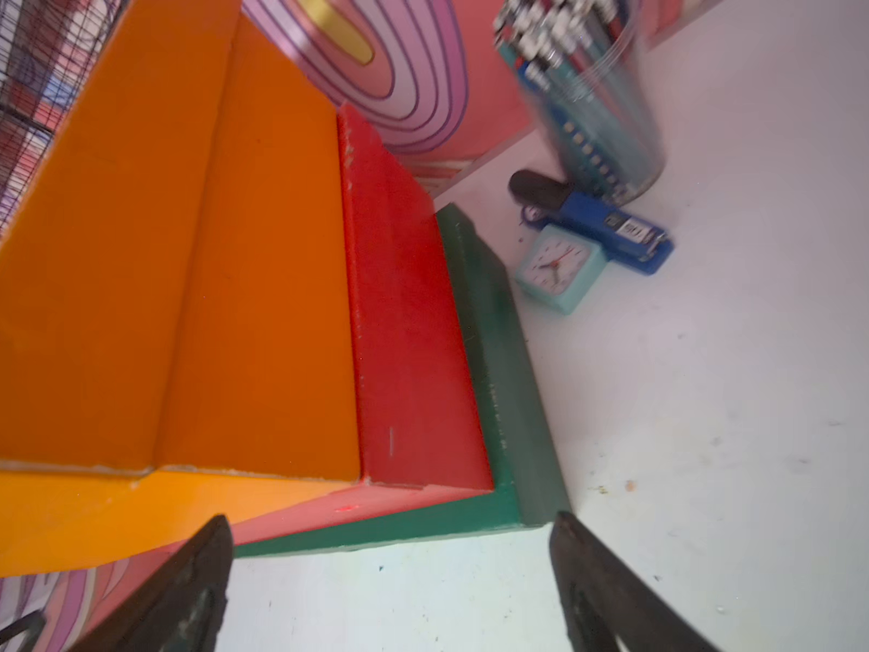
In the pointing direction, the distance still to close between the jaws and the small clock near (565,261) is 27.5 centimetres.
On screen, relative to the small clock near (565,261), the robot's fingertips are lower.
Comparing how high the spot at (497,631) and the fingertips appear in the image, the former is lower.
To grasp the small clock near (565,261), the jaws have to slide right.
